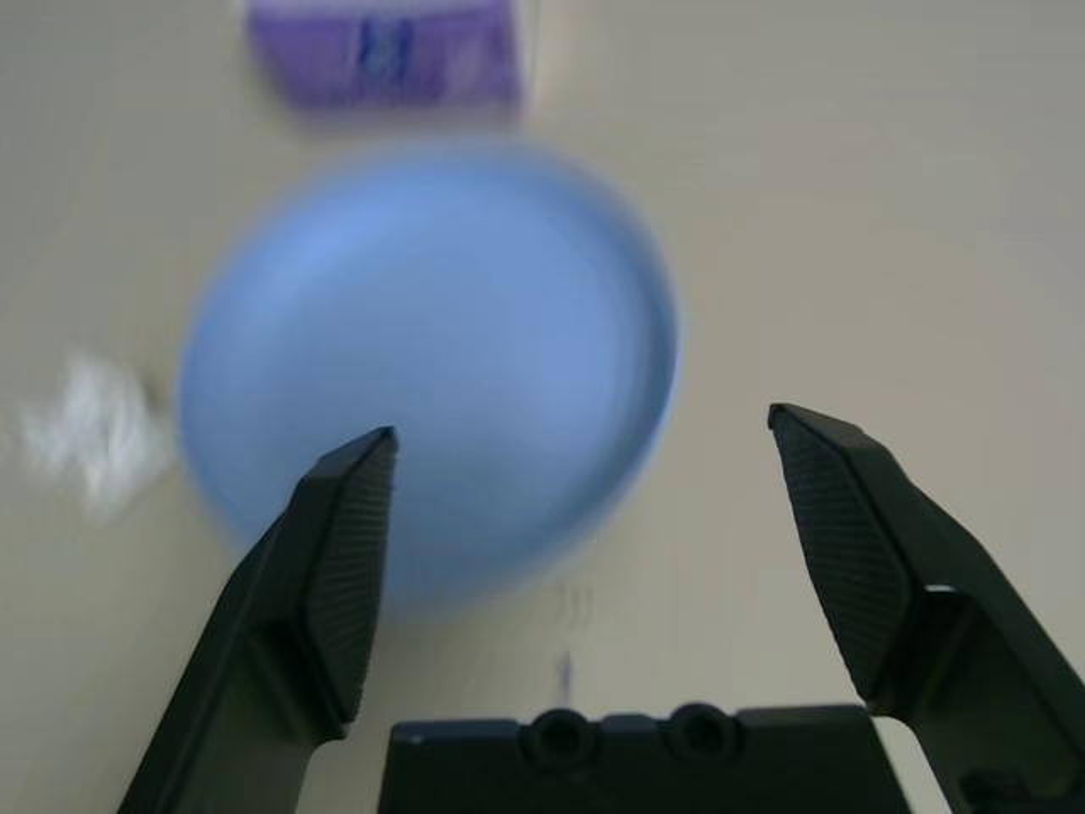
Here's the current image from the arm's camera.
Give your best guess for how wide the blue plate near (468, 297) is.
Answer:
19.7 cm
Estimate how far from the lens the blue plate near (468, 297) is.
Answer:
28.9 cm
